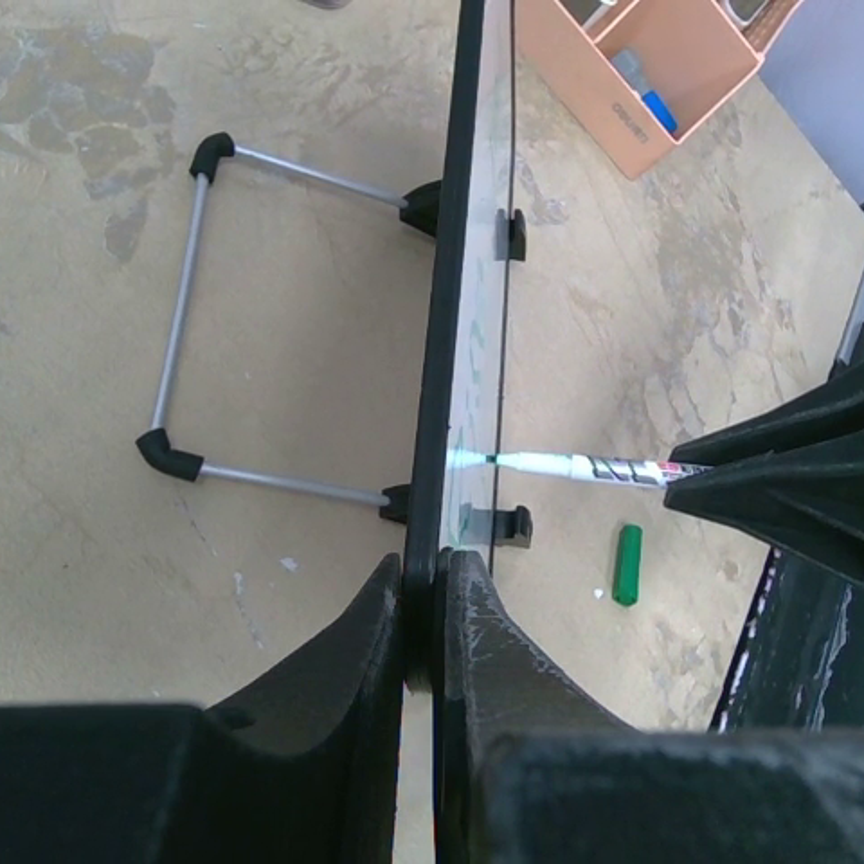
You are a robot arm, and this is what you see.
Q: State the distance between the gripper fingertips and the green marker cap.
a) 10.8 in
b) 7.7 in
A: a)
